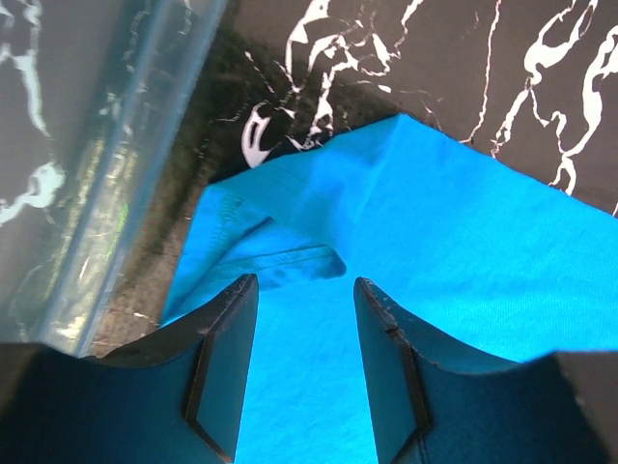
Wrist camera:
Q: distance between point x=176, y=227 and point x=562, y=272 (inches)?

Approx. 9.1 inches

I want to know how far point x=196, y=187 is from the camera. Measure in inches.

Approx. 6.7 inches

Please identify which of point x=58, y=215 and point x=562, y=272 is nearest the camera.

Point x=58, y=215

